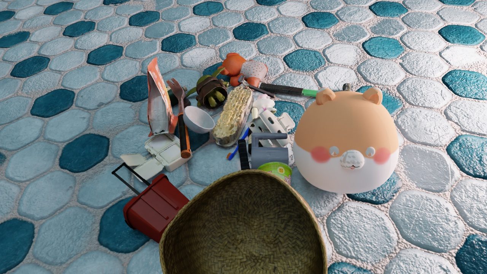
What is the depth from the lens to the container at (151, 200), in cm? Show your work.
Edges: (111, 172), (174, 217)
True size parallel to the image plane ≈ 20.0 cm
Apparent size = sqrt((174 - 111)^2 + (217 - 172)^2) = 77 px
Focal length ≈ 350 px
Depth = focal length * true size / apparent size = 350 * 20.0 / 77 = 90.9 cm
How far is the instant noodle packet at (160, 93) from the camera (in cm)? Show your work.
Edges: (156, 57), (162, 133)
True size parallel to the image plane ≈ 24.2 cm
Apparent size = sqrt((162 - 156)^2 + (133 - 57)^2) = 76 px
Depth = focal length * true size / apparent size = 350 * 24.2 / 76 = 111.4 cm
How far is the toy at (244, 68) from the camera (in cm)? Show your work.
Edges: (221, 64), (262, 79)
True size parallel to the image plane ≈ 16.6 cm
Apparent size = sqrt((262 - 221)^2 + (79 - 64)^2) = 44 px
Depth = focal length * true size / apparent size = 350 * 16.6 / 44 = 132.0 cm
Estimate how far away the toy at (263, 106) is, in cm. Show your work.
Edges: (251, 110), (275, 103)
True size parallel to the image plane ≈ 8.4 cm
Apparent size = sqrt((275 - 251)^2 + (110 - 103)^2) = 25 px
Depth = focal length * true size / apparent size = 350 * 8.4 / 25 = 117.6 cm
